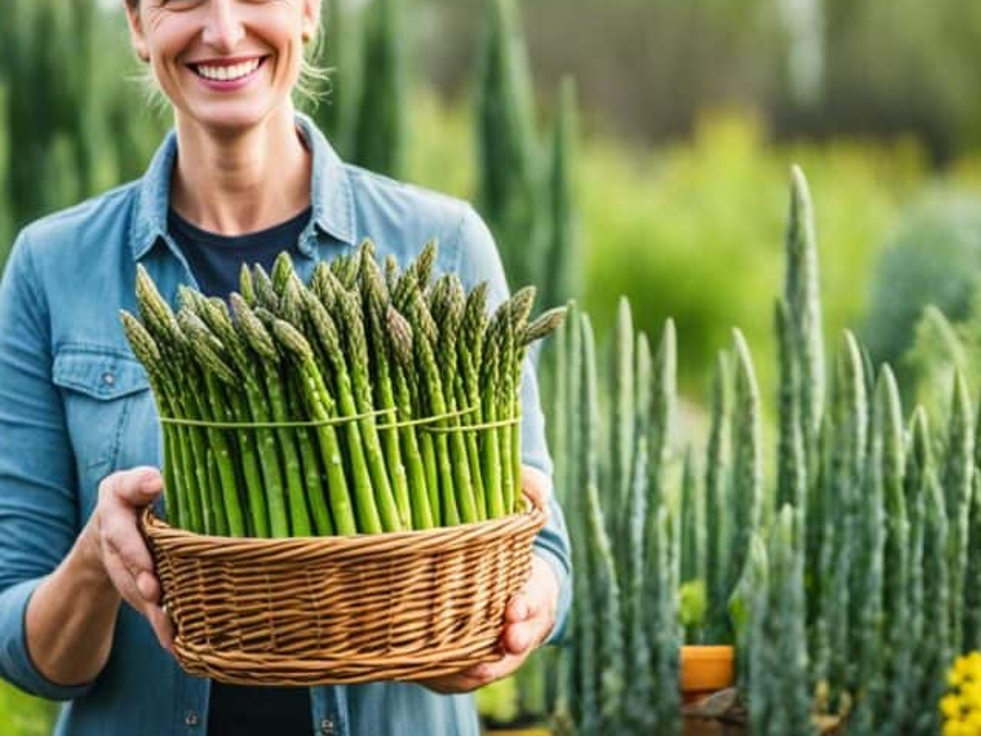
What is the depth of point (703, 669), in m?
3.418
